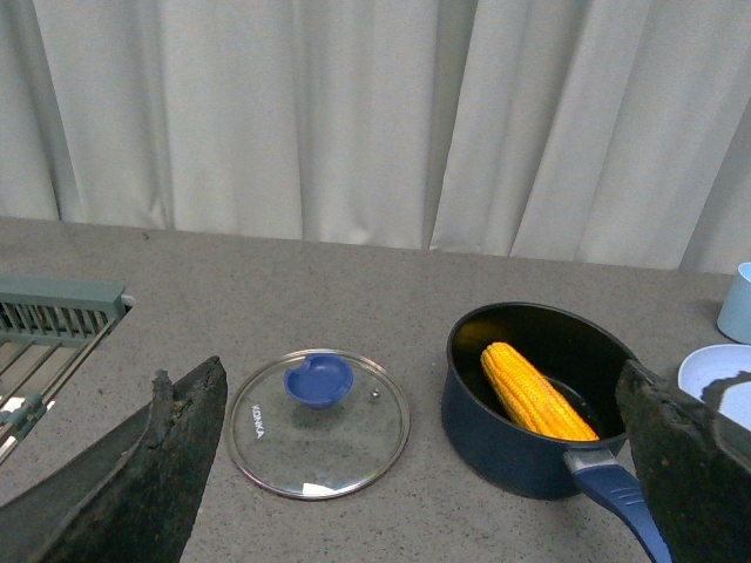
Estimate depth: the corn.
The corn sits about 0.392 metres away.
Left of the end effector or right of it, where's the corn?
From what I can see, right.
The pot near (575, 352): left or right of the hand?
The answer is right.
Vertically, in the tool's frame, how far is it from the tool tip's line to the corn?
Moving 0.215 metres down aligns it.
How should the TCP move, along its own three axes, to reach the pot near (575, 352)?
Shift 0.189 metres right, 0.219 metres down and 0.290 metres forward.
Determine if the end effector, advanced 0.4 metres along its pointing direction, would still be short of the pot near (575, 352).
Nope.
